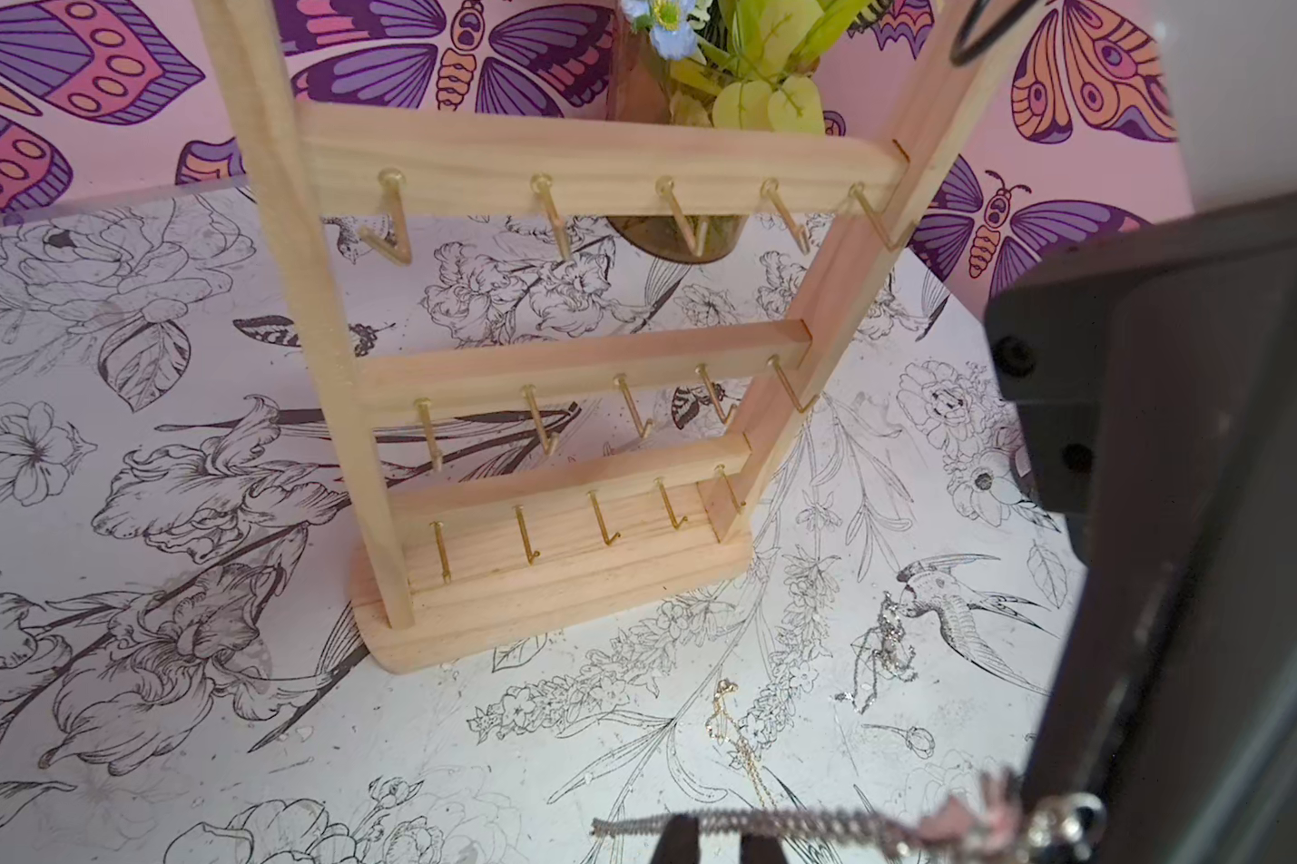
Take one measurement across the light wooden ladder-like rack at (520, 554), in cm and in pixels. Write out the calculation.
Real span ~ 23.0 cm
Edge pixels: (295, 322), (960, 148)
Apparent span = sqrt((960 - 295)**2 + (322 - 148)**2) = 687 px
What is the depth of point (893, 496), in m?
0.523
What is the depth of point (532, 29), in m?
0.560
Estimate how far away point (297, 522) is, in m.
0.364
